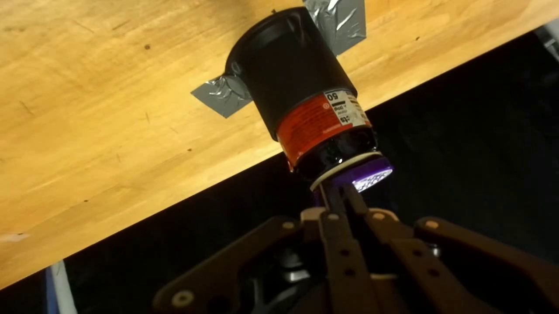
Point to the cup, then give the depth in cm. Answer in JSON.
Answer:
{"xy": [307, 97], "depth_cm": 23.9}

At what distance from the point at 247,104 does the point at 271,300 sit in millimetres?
261

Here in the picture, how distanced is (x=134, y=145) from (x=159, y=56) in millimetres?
126

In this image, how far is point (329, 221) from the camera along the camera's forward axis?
12.3 cm

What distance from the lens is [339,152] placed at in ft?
0.759

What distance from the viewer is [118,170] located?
0.355m

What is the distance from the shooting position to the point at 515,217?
2.562 feet

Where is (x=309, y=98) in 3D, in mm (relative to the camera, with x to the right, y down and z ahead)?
(21, -45, 239)

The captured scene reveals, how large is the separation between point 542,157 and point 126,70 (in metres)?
0.946

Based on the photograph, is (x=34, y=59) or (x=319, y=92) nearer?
(x=34, y=59)

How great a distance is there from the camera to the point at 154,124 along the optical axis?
1.000 ft

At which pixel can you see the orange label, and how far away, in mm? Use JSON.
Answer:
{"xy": [305, 127], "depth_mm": 236}

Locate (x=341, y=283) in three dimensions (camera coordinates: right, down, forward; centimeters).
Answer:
(1.6, 3.3, 8.3)

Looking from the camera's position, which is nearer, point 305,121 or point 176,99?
point 305,121

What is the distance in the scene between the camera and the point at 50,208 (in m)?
0.362

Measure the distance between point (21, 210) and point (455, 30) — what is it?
1.802 ft

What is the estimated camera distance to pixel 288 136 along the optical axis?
0.246 meters

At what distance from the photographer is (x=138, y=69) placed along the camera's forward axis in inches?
9.21

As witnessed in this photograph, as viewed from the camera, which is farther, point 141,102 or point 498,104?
point 498,104
